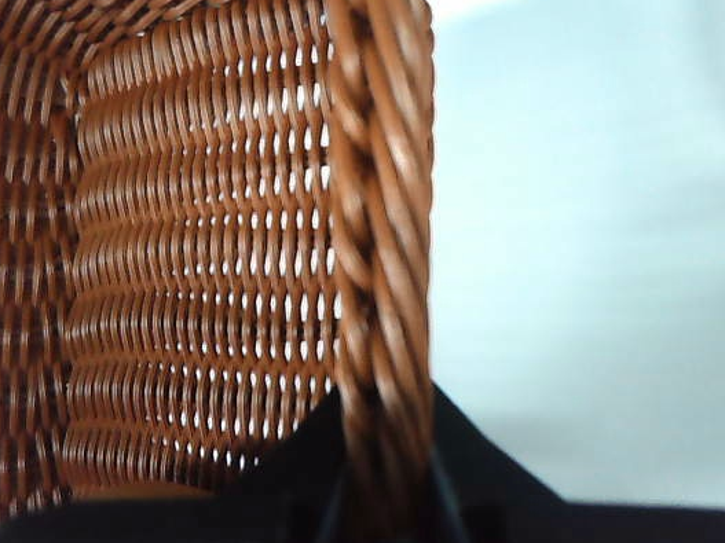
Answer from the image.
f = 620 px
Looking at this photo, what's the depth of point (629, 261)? 26.1 centimetres.
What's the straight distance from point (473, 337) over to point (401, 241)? 21.1 centimetres.
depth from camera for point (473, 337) 29.4 centimetres.
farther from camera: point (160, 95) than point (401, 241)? Yes.
